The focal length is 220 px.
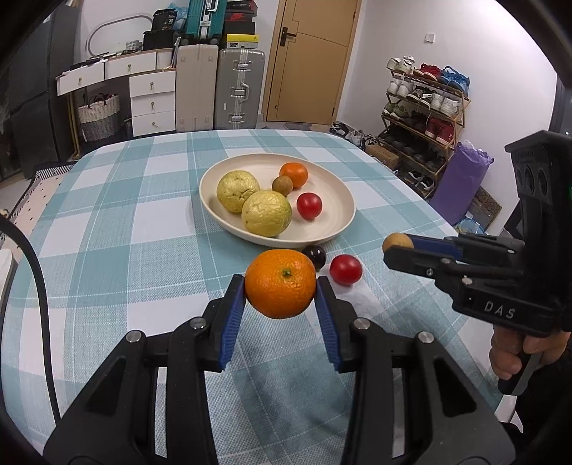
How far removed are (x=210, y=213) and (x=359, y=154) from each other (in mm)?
473

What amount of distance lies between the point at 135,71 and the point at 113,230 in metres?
1.709

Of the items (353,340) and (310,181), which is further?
(310,181)

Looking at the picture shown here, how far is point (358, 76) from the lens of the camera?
212.5 cm

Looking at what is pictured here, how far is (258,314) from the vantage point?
7.45 inches

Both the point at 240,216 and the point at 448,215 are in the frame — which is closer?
the point at 240,216

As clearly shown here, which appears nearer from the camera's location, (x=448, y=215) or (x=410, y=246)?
(x=410, y=246)

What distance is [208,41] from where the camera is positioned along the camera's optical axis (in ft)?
4.119

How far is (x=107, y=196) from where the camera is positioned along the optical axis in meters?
0.276

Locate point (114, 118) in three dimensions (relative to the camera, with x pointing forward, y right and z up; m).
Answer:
(1.279, -1.380, 0.882)

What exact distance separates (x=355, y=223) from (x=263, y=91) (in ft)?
7.600

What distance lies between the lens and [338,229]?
0.274m

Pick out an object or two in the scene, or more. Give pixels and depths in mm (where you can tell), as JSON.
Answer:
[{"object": "cream plate", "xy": [340, 200], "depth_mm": 325}, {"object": "red tomato", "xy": [345, 269], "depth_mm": 211}, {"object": "shoe rack", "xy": [425, 107], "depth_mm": 1255}, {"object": "dark plum", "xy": [316, 256]}, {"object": "purple bag", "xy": [459, 179], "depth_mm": 1186}]

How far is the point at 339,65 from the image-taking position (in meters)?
2.107

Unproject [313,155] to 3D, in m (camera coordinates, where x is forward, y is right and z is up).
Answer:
(0.487, 0.077, 0.158)

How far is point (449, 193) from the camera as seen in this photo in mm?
1307

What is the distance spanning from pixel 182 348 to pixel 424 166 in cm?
190.0

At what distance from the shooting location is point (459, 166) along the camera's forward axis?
1.159m
